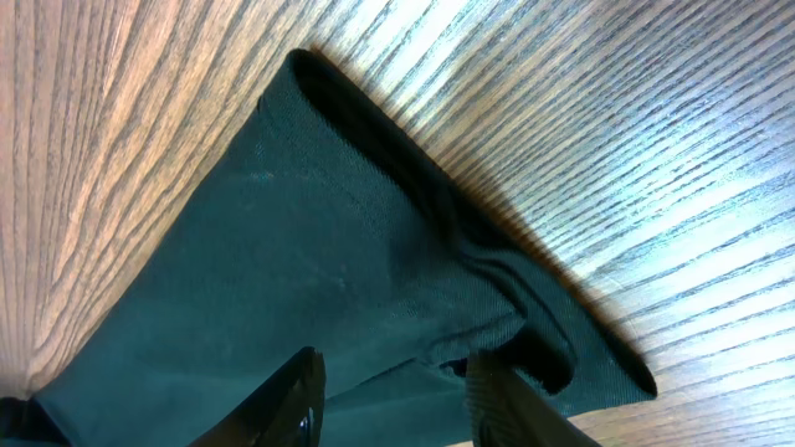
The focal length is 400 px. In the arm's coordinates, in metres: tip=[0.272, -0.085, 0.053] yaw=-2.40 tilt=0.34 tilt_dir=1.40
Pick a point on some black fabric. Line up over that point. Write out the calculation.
Black fabric: pixel (329, 252)
Spot straight below the gripper: (436, 238)
Gap right in the picture ≈ -0.041 m
Gap up in the picture ≈ -0.018 m
Picture right, in the arm's axes = (cos(yaw), sin(yaw)) = (cos(-2.40), sin(-2.40)) = (-0.737, -0.675)
Picture up, in the arm's axes = (-sin(yaw), cos(yaw)) = (0.675, -0.737)
Move = gap right × picture right + gap up × picture up = -0.041 × (-0.737, -0.675) + (-0.018) × (0.675, -0.737) = (0.018, 0.041) m
Goal = tip + move = (0.272, -0.085) + (0.018, 0.041) = (0.290, -0.044) m
Distance to move = √(0.018² + 0.041²) = 0.045 m
Lined up before the move (within 0.02 m)? 0.045 ≥ 0.02, so no
